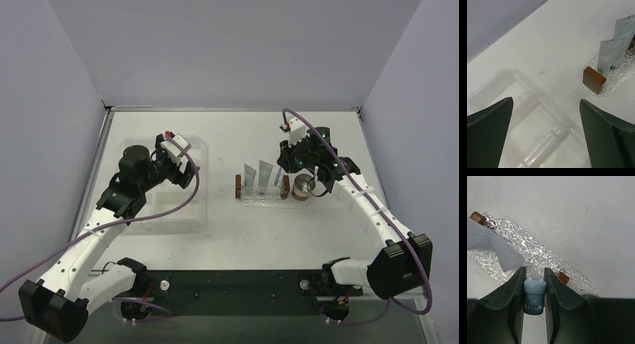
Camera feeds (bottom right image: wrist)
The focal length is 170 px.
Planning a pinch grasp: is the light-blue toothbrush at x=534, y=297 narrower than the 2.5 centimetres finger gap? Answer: Yes
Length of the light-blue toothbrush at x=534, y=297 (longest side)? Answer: 2.5 centimetres
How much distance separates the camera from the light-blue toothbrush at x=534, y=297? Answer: 10.5 centimetres
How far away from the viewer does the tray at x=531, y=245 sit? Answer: 34.2 centimetres
